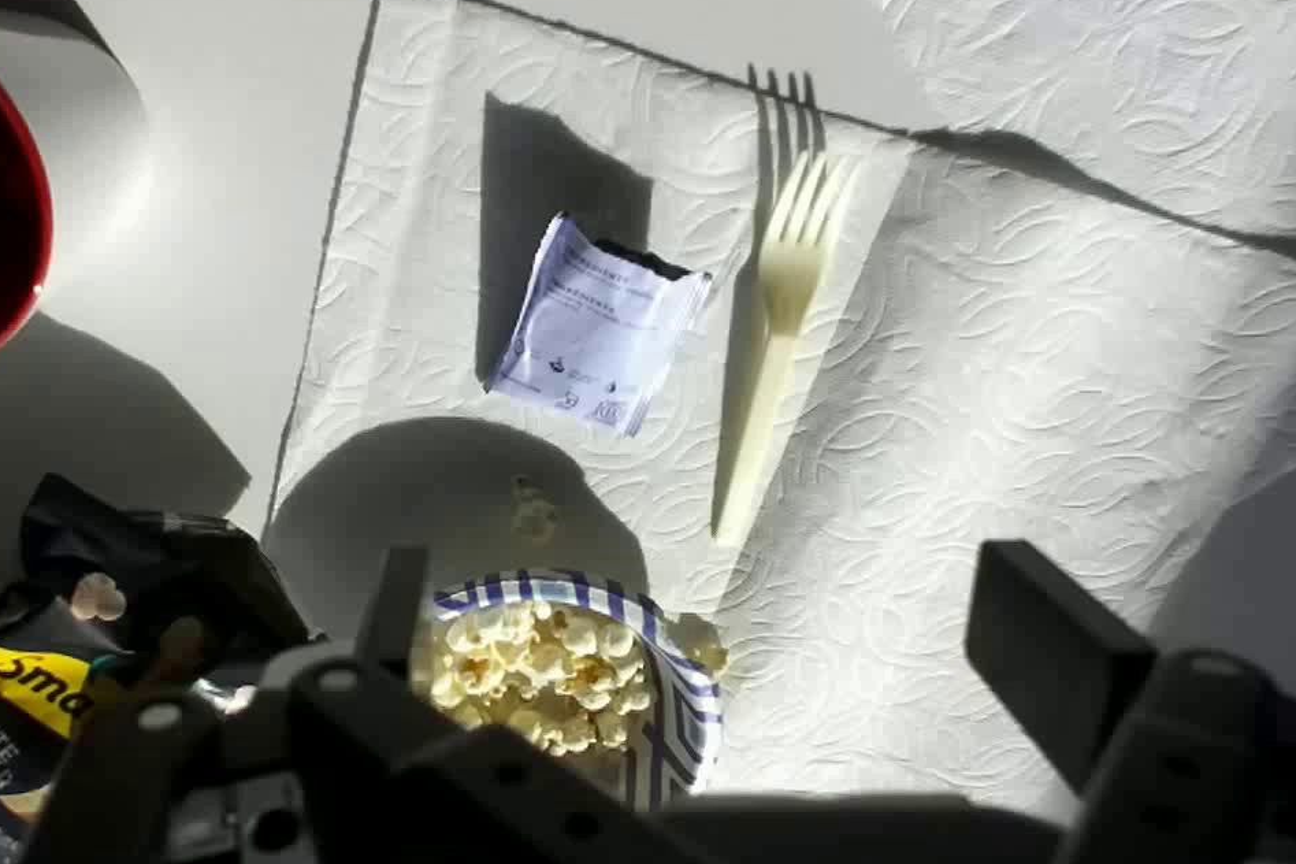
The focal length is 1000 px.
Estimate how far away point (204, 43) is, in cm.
33.2
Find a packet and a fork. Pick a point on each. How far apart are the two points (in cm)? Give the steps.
Packet: at (611, 301), depth ≈ 34.8 cm
Fork: at (805, 219), depth ≈ 36.0 cm
Difference across the image ≈ 7.7 cm
Depth difference = 36.0 − 34.8 = 1.2 cm
Straight-line distance = √(difference across the image² + depth difference²) = √(7.7² + 1.2²) = 7.8 cm
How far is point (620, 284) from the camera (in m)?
0.342
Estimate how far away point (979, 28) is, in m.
0.338
